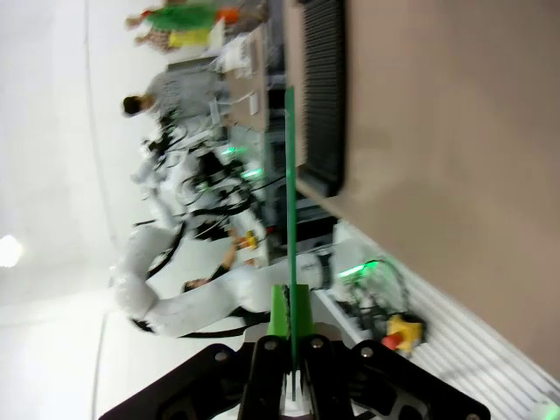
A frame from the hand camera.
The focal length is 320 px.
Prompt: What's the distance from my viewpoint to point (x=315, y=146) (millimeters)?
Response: ~746 mm.

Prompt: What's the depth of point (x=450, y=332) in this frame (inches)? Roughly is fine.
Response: ~24 in.

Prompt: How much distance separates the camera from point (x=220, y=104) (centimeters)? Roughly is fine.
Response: ~262 cm.

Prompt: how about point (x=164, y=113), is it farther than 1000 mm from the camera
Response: Yes.

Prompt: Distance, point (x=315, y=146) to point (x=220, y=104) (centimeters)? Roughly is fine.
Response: ~213 cm.

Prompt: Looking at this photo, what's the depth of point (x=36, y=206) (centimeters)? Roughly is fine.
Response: ~410 cm.

